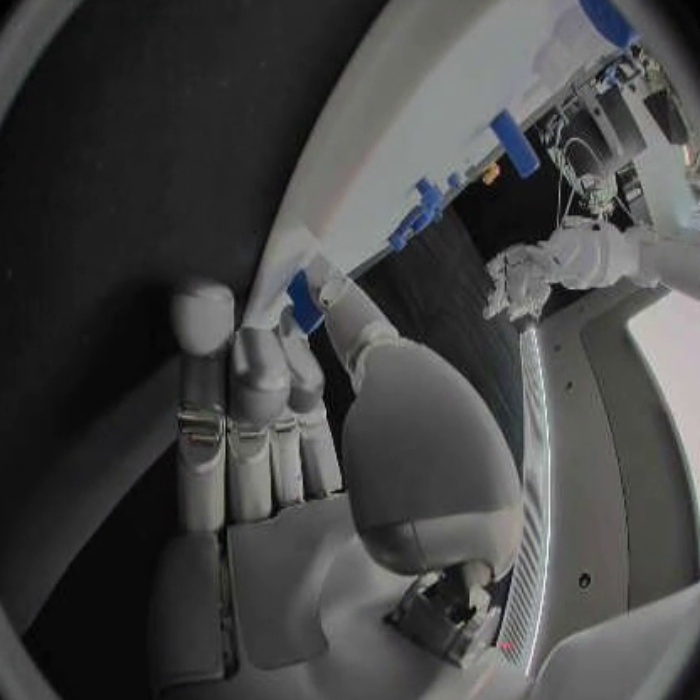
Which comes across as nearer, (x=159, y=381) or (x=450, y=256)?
(x=159, y=381)

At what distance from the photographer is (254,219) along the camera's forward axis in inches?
3.11

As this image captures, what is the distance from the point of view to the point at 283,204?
8.1 cm

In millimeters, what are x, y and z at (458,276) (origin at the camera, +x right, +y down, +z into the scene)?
(834, -456, 1600)

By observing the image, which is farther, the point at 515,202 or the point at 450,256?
the point at 515,202

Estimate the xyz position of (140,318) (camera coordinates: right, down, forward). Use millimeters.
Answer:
(-75, -10, 60)

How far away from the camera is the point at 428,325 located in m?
1.121

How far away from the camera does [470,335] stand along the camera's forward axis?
55.33 inches

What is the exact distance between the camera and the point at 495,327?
1.811 metres

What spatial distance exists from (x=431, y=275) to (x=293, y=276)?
4.421ft

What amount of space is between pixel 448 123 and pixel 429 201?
47 mm

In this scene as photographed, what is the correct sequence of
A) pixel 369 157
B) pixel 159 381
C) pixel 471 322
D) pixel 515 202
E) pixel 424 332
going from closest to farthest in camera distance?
pixel 369 157
pixel 159 381
pixel 424 332
pixel 471 322
pixel 515 202

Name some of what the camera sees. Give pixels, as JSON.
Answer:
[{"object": "peg", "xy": [303, 298]}]

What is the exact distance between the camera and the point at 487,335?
161.1 centimetres

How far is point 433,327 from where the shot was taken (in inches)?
45.18

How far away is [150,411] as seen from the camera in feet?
0.356

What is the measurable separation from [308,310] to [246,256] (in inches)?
1.70
